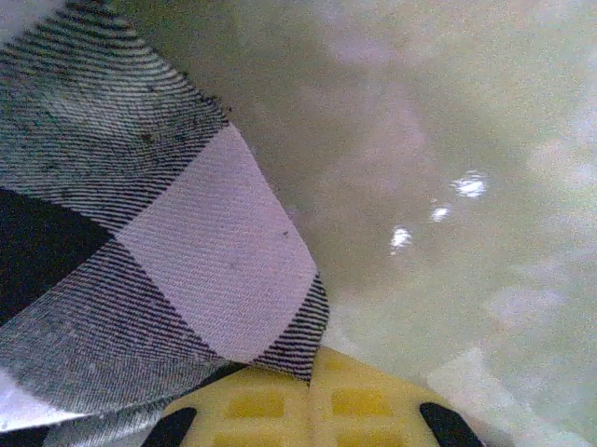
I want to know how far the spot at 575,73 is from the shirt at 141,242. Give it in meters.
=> 0.110
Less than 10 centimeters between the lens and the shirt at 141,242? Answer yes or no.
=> yes
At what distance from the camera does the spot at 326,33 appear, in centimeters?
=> 8.4
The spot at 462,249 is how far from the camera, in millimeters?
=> 103
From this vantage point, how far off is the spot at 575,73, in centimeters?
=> 8.6
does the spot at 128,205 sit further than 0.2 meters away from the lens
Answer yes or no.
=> no
